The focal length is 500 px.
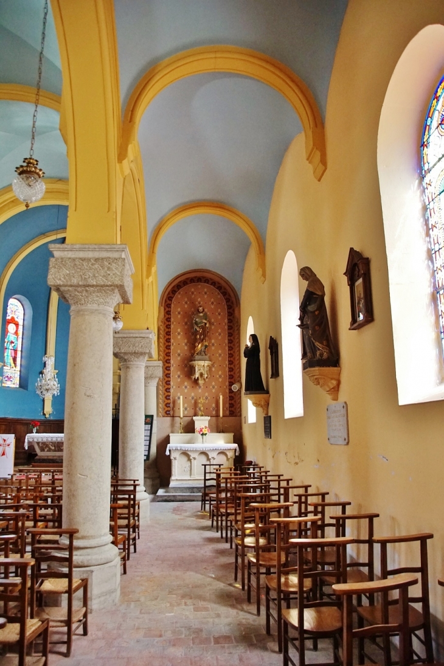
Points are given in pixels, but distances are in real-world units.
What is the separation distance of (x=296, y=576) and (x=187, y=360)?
39.2 feet

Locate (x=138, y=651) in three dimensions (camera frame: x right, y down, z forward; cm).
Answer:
(-60, 232, 367)

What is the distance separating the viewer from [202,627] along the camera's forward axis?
4.11 metres

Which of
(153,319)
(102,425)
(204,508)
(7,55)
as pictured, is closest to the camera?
(102,425)

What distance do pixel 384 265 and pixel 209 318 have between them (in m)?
11.7

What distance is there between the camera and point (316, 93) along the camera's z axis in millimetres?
6738

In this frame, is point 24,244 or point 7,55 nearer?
point 7,55

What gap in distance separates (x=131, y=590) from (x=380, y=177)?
187 inches

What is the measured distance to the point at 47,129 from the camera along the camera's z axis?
898 centimetres

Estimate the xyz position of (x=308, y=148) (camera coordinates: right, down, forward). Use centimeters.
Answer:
(117, -249, 682)

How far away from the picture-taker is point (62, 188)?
11.1 m

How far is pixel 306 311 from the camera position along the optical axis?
6.09 m

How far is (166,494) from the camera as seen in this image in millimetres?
12125

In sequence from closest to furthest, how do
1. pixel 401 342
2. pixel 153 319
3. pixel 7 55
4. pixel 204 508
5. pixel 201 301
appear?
pixel 401 342 → pixel 7 55 → pixel 204 508 → pixel 153 319 → pixel 201 301

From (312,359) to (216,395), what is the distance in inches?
397

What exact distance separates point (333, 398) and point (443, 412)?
107 inches

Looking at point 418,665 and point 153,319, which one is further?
point 153,319

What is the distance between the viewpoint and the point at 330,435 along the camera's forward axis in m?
6.23

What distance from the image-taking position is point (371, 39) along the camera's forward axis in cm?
502

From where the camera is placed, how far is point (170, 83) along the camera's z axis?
6801 millimetres

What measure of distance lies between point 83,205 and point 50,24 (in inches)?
117

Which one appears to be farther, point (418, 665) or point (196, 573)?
point (196, 573)

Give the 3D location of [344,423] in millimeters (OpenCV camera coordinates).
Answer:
(1379, 1013, 5676)
